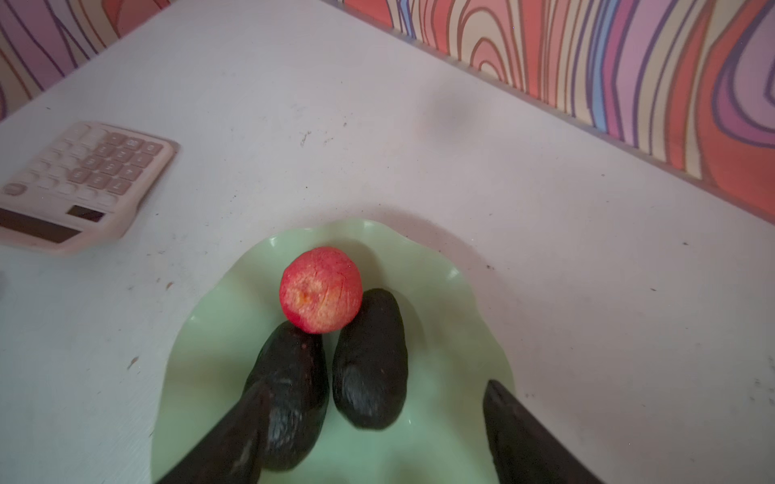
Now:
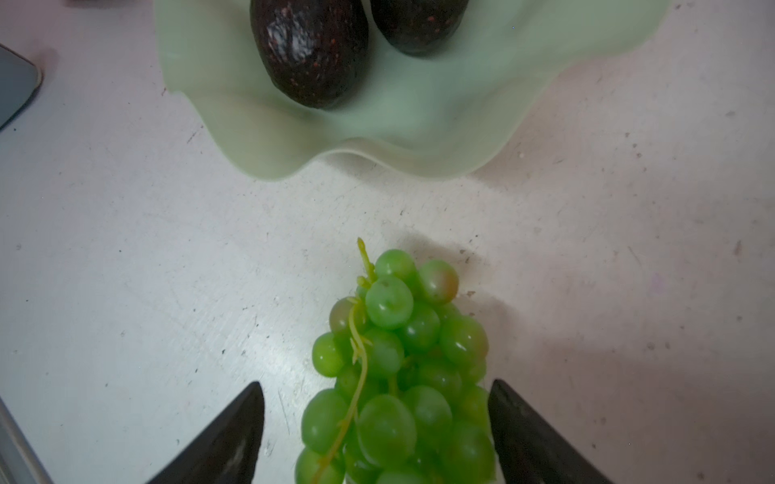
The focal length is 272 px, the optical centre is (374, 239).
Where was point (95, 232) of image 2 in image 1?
out of view
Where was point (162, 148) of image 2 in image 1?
[111, 434]
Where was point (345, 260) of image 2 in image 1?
out of view
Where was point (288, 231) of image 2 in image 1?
out of view
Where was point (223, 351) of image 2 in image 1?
out of view
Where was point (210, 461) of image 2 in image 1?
on the gripper
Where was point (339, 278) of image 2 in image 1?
out of view
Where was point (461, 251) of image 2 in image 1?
out of view
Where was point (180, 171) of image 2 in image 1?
[129, 469]
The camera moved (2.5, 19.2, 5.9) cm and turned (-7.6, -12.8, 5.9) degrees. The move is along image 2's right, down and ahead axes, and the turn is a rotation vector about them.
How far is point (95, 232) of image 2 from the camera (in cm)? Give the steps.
Match in image 1: out of view, so can't triangulate
Depth: about 20.3 cm
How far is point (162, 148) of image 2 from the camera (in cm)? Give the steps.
Match in image 1: (111, 434)
Lens distortion: small, but non-square pixels can throw off triangulation
Depth: about 20.7 cm
